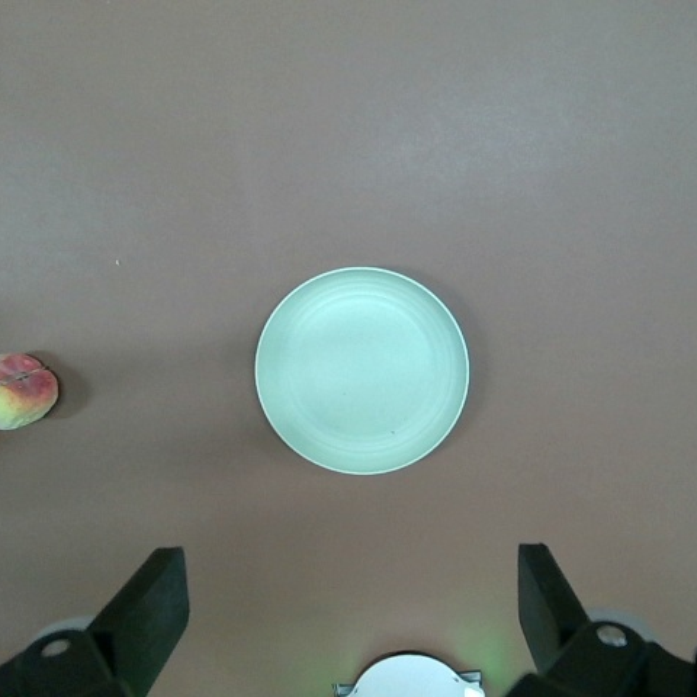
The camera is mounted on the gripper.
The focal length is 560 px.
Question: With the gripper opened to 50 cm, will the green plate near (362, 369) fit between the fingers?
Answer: Yes

